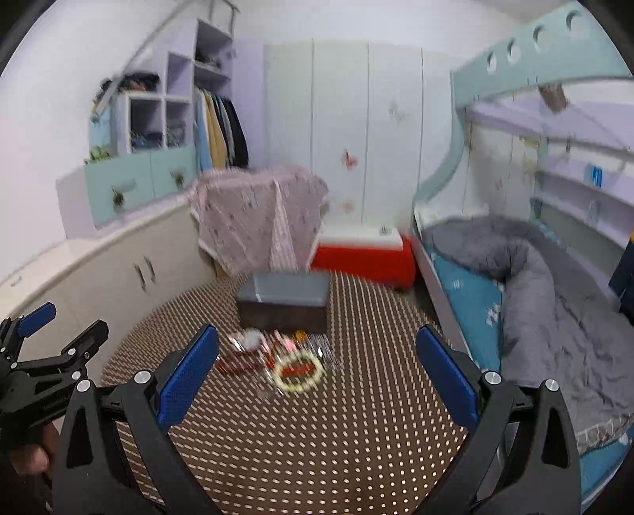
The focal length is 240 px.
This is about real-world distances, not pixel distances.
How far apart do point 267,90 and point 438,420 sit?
198.5cm

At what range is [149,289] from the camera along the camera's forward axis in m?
0.86

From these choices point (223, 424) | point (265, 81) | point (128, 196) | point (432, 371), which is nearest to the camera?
point (432, 371)

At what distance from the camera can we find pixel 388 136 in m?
1.53

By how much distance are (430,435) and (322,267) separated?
4.748 feet

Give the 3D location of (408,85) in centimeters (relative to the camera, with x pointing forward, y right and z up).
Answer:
(132.7, 66.3, 122.3)

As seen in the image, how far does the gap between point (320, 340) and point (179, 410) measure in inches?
12.22

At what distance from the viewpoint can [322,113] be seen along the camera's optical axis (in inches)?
60.21

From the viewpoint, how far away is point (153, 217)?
86.4 cm

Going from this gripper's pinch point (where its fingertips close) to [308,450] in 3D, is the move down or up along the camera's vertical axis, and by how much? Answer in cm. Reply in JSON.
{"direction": "down", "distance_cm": 16.9}

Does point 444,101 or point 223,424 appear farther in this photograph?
point 444,101

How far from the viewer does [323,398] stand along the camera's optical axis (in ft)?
0.88

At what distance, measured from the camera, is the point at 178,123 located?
107.3 cm

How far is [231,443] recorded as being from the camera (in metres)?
0.20

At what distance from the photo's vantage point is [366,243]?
5.158ft

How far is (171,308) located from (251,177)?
3.218 feet

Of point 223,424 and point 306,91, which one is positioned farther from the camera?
point 306,91

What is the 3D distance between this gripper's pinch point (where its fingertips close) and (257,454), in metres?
0.20

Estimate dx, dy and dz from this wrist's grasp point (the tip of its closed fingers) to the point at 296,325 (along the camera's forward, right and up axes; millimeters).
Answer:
(232, -29, -64)

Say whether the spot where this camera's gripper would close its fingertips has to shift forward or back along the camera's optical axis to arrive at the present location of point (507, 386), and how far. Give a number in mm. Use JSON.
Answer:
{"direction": "back", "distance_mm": 76}

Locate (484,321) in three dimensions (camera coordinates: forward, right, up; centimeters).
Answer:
(75.0, 64.7, -24.1)

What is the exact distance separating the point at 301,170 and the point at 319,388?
144.5cm

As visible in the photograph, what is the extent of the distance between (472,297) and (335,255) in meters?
0.91

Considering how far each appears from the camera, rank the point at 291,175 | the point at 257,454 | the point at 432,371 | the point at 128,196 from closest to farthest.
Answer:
the point at 432,371, the point at 257,454, the point at 128,196, the point at 291,175

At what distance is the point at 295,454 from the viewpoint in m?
0.20

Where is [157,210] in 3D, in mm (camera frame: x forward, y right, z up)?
(956, -734, 224)

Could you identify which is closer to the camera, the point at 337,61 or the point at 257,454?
the point at 257,454
